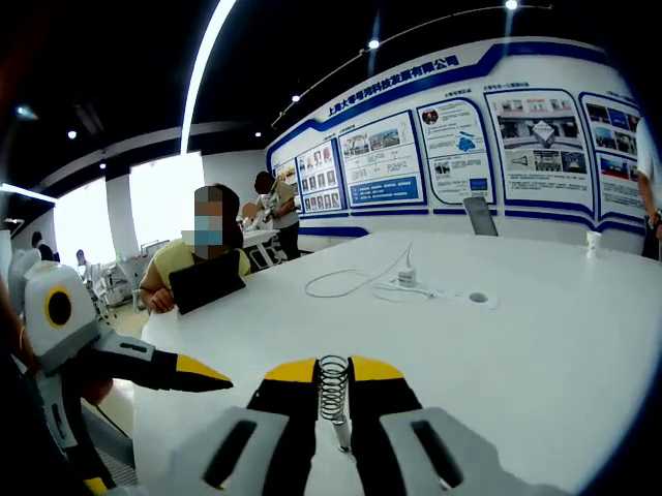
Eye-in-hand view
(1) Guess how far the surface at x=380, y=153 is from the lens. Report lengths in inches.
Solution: I'd estimate 92.9 in.
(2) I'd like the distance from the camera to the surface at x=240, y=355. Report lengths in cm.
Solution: About 30.6 cm.
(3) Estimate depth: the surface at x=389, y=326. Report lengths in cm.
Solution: 34.3 cm, roughly.
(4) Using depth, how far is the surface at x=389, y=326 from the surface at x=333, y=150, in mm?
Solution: roughly 3049 mm
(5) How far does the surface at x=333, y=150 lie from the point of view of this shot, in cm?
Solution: Around 290.6 cm.
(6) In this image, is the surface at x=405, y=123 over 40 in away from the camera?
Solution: yes
